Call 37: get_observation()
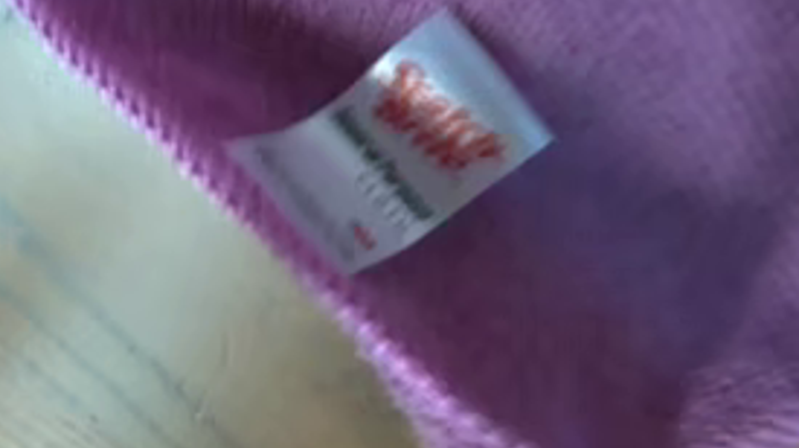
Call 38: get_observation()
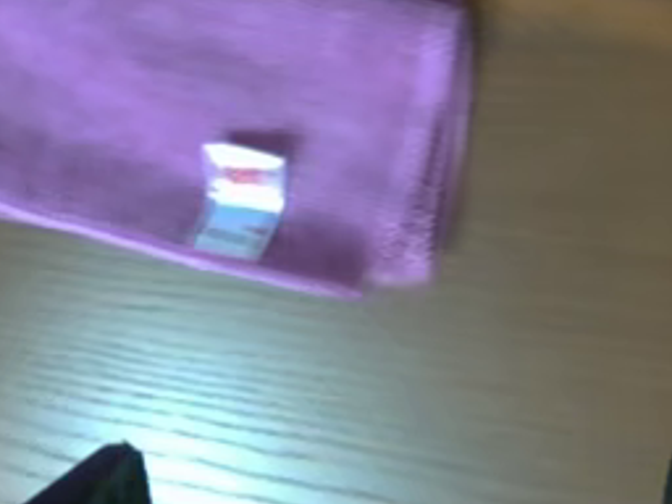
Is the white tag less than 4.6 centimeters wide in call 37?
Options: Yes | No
Yes
